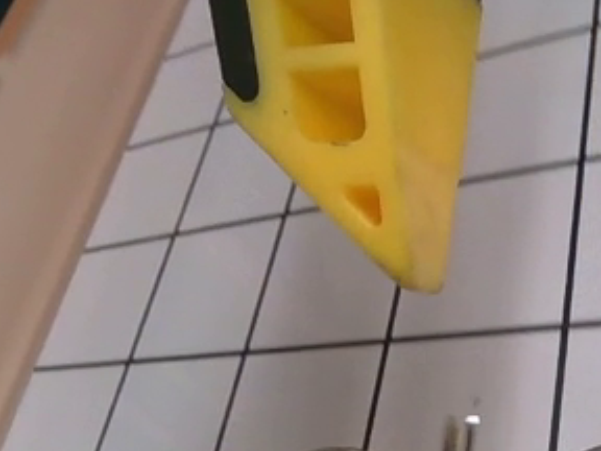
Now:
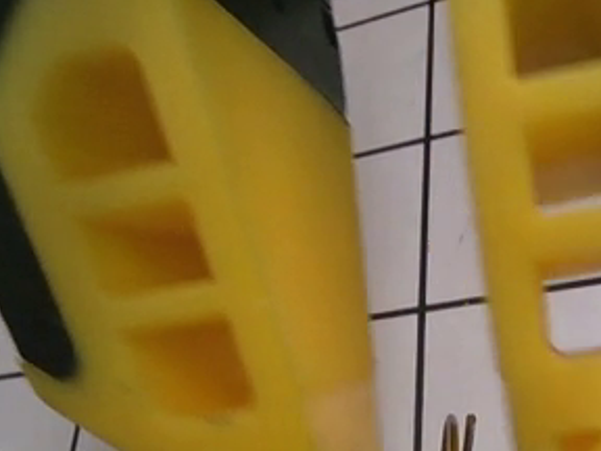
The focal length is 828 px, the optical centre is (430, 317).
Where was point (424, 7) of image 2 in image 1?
[585, 35]
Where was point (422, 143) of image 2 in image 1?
[574, 167]
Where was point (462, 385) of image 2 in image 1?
[598, 406]
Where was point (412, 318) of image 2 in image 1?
[552, 336]
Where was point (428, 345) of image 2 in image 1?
[567, 364]
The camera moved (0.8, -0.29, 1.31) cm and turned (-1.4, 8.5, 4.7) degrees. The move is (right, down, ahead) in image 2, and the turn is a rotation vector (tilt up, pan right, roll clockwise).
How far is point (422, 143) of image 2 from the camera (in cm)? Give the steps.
Same point in image 1: (574, 167)
Lens distortion: small
Without the rotation = (574, 167) rotated by (1.4, -8.5, -4.7) degrees = (437, 142)
Shift in x = 437 - 422 = 15 px
Pixels from centre = 437 - 430 = 7 px
Depth = (focal length · move right - pixels from centre · move ahead) / shift = (828 · 0.8 - 7 · 1.31) / 15 = (662.4 - 9.17) / 15 = 653.23 / 15 = 43.5 cm
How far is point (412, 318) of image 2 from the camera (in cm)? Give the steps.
Same point in image 1: (552, 336)
Lens distortion: small
Without the rotation = (552, 336) rotated by (1.4, -8.5, -4.7) degrees = (429, 311)
Shift in x = 429 - 412 = 17 px
Pixels from centre = 429 - 430 = -1 px
Depth = (focal length · move right - pixels from centre · move ahead) / shift = (828 · 0.8 - (-1) · 1.31) / 17 = (662.4 - (-1.31)) / 17 = 663.71 / 17 = 39.0 cm
